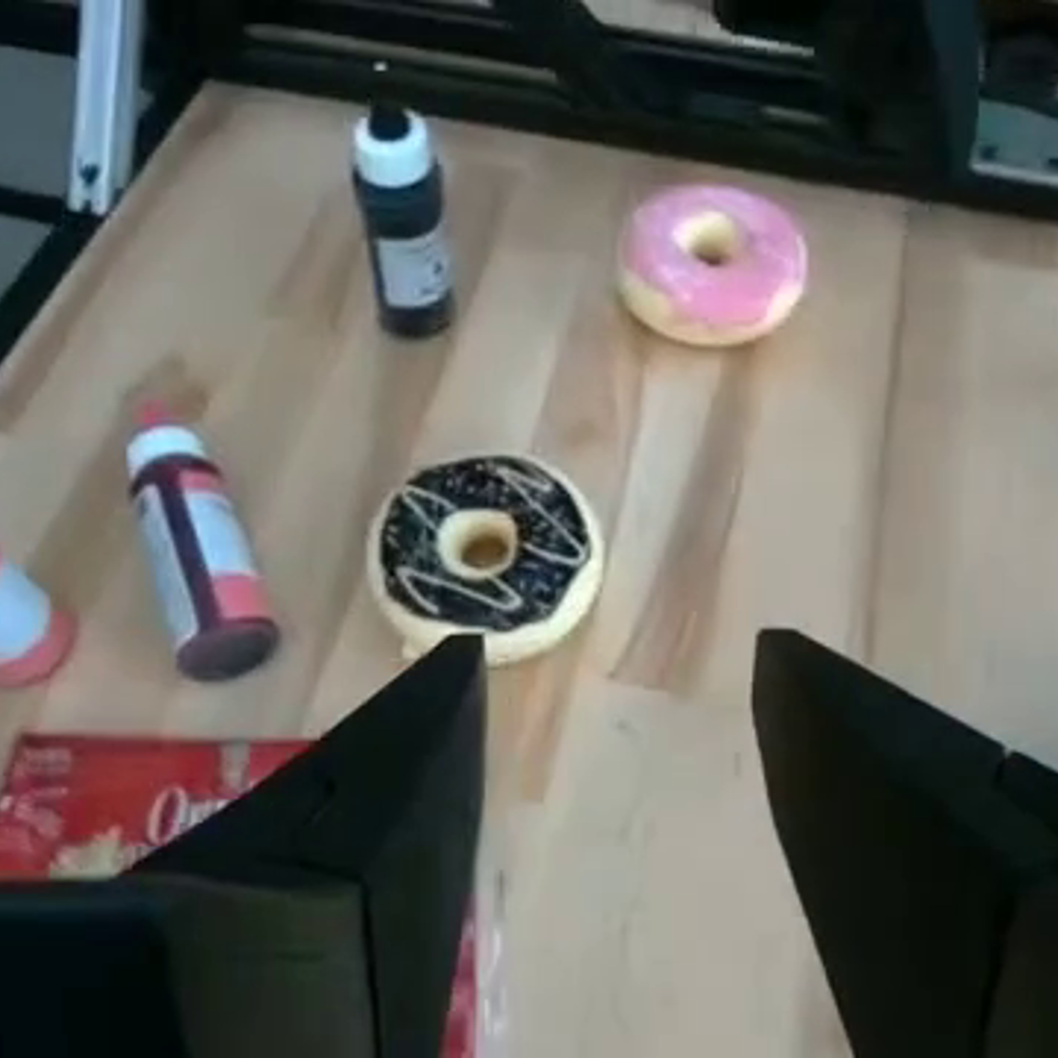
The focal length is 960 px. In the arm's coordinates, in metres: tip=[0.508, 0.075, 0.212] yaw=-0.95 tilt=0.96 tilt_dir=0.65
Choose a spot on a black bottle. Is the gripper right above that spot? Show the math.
Black bottle: at (395, 163)
Where the gripper would land: (617, 987)
Error right in the picture ≈ -0.072 m
Error up in the picture ≈ 0.255 m
Picture right, in the arm's axes = (cos(yaw), sin(yaw)) = (cos(-0.95), sin(-0.95)) = (0.582, -0.813)
Picture up, in the arm's axes = (-sin(yaw), cos(yaw)) = (0.813, 0.582)
Move = error right × picture right + error up × picture up = -0.072 × (0.582, -0.813) + 0.255 × (0.813, 0.582) = (0.165, 0.207) m
New position = tip + move = (0.508, 0.075) + (0.165, 0.207) = (0.673, 0.282) m
Distance to move = √(0.165² + 0.207²) = 0.265 m
Lined up (within 0.02 m)? 0.265 ≥ 0.02, so no
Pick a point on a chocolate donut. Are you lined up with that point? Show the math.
Chocolate donut: at (486, 539)
Where the gripper would land: (617, 987)
Error right in the picture ≈ -0.042 m
Error up in the picture ≈ 0.139 m
Picture right, in the arm's axes = (cos(yaw), sin(yaw)) = (cos(-0.95), sin(-0.95)) = (0.582, -0.813)
Picture up, in the arm's axes = (-sin(yaw), cos(yaw)) = (0.813, 0.582)
Move = error right × picture right + error up × picture up = -0.042 × (0.582, -0.813) + 0.139 × (0.813, 0.582) = (0.089, 0.115) m
New position = tip + move = (0.508, 0.075) + (0.089, 0.115) = (0.597, 0.190) m
Distance to move = √(0.089² + 0.115²) = 0.145 m
Lined up (within 0.02 m)? 0.145 ≥ 0.02, so no
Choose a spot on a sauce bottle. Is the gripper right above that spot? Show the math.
Sauce bottle: at (224, 633)
Where the gripper would land: (617, 987)
Error right in the picture ≈ -0.125 m
Error up in the picture ≈ 0.100 m
Picture right, in the arm's axes = (cos(yaw), sin(yaw)) = (cos(-0.95), sin(-0.95)) = (0.582, -0.813)
Picture up, in the arm's axes = (-sin(yaw), cos(yaw)) = (0.813, 0.582)
Move = error right × picture right + error up × picture up = -0.125 × (0.582, -0.813) + 0.100 × (0.813, 0.582) = (0.009, 0.160) m
New position = tip + move = (0.508, 0.075) + (0.009, 0.160) = (0.517, 0.235) m
Distance to move = √(0.009² + 0.160²) = 0.160 m
Lined up (within 0.02 m)? 0.160 ≥ 0.02, so no
